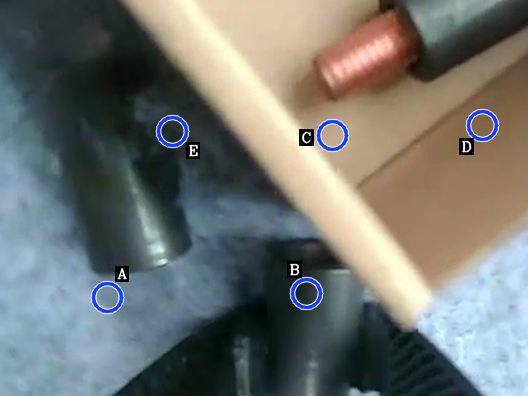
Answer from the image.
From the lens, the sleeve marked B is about 0.10 m away.
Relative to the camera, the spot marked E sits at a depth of 0.11 m.
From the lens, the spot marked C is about 0.11 m away.
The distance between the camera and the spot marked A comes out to 0.11 m.
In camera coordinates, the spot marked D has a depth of 0.09 m.
